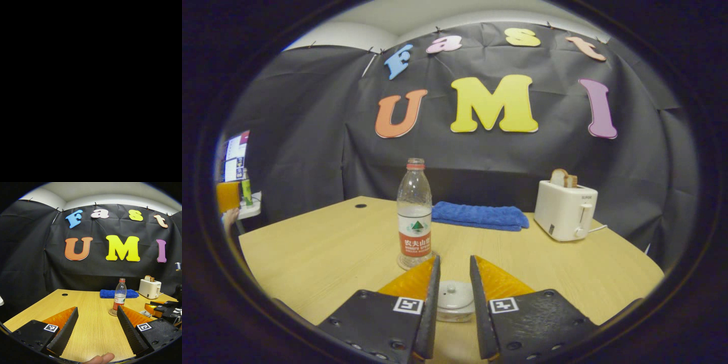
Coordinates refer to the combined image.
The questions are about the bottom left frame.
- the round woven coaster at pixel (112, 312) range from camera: 367 millimetres.
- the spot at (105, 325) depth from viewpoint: 266 millimetres.
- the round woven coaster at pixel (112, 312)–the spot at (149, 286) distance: 394 millimetres.
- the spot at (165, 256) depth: 545 millimetres.
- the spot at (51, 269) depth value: 797 millimetres.
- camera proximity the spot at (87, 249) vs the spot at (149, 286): The spot at (149, 286).
